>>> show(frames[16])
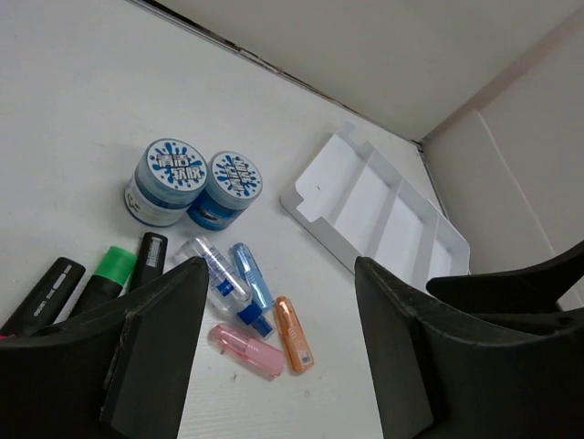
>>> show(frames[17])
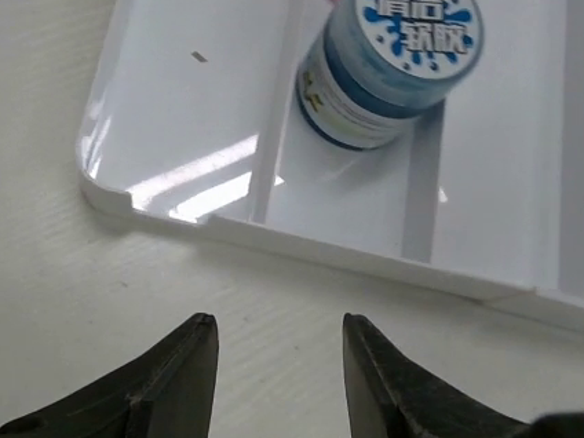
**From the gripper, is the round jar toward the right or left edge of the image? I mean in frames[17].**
right

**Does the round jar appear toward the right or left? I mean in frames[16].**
left

